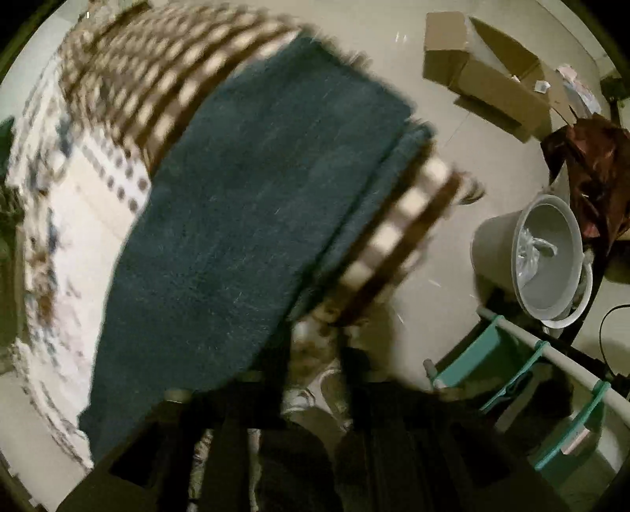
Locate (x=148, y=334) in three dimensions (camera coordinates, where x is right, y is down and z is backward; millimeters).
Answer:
(-136, 56, -161)

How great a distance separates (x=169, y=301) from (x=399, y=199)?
0.18m

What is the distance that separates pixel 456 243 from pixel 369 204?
0.268ft

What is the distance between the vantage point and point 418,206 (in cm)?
14.9

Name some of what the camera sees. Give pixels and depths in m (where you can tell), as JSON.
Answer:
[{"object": "folded legs", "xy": [244, 205], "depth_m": 0.144}, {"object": "grey bucket", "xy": [547, 256]}, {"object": "brown checked blanket", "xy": [165, 79]}, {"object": "teal rack", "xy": [512, 378]}]

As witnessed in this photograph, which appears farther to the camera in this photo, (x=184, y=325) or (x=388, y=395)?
(x=184, y=325)

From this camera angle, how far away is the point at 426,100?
0.15m

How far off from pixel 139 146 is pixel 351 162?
181 mm

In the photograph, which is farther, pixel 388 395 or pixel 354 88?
pixel 354 88

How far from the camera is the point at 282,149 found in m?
0.14

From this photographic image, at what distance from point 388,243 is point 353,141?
70 mm

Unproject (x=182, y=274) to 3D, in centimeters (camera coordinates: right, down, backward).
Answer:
(-9.1, 0.5, -15.1)

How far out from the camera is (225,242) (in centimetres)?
14.6

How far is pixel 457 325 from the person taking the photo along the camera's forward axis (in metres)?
0.17

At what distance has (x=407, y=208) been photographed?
5.89 inches

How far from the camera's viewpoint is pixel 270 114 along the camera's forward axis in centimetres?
13.2

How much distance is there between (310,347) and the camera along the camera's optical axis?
0.17 metres

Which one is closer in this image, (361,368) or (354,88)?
(361,368)
